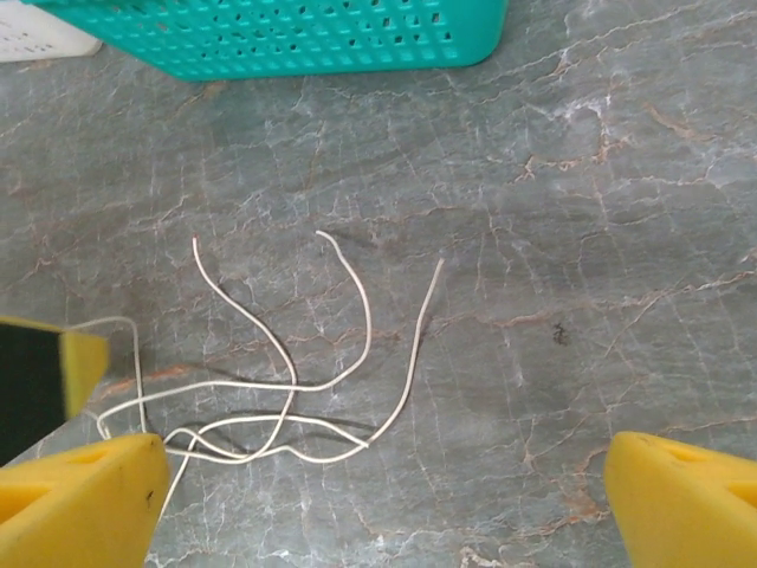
Suppose a toy car drives from the white basket at (32,34) straight to the photo's right side. Does it have to cross the middle of the photo?
yes
Say someone nudges the white basket at (32,34) straight away from the middle of the picture. Would it slide left or right?
left
Is there more horizontal room between the teal basket at (198,40) and the left edge of the photo than between it and the right edge?
no
